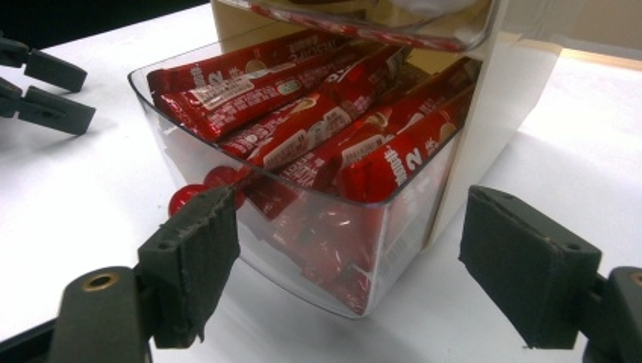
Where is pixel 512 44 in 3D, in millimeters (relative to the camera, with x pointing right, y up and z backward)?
(56, 40, -96)

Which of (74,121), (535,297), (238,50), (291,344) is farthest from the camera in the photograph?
(74,121)

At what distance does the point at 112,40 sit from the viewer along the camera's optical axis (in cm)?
40.1

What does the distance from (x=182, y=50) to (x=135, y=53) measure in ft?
0.169

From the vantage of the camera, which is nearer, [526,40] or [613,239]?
[526,40]

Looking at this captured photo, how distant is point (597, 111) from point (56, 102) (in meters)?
0.398

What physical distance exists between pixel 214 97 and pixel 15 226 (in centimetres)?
14.7

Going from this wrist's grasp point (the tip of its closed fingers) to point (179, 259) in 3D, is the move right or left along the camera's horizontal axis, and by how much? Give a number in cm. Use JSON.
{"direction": "left", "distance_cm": 3.6}

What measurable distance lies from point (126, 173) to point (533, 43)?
23.0cm

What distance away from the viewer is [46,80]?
289mm

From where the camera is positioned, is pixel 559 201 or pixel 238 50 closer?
pixel 238 50

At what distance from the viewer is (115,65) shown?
345mm

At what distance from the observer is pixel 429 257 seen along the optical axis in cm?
15.9

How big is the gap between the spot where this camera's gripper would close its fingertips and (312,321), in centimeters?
6.0

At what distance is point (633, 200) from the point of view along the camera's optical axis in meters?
0.184

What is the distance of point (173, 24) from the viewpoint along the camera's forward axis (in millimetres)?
435

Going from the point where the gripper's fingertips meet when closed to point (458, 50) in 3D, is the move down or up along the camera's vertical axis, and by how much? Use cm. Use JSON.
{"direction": "up", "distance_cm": 4.1}

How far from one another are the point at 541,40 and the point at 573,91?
195 mm

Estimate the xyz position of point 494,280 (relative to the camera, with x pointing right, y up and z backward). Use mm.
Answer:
(43, -25, -81)

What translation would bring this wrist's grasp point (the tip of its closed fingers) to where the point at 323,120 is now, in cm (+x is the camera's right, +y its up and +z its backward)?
(-0.8, 3.1, -2.0)

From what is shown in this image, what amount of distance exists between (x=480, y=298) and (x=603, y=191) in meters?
0.114

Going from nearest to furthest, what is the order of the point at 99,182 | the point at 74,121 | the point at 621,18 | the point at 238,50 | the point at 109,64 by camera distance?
the point at 238,50 → the point at 99,182 → the point at 74,121 → the point at 109,64 → the point at 621,18

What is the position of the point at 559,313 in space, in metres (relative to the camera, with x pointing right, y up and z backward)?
(0.049, -0.027, -0.066)

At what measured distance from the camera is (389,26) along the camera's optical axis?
3.79 inches

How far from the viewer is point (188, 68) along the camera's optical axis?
13.6 centimetres

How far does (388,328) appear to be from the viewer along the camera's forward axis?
135 millimetres

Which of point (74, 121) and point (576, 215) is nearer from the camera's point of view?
point (576, 215)
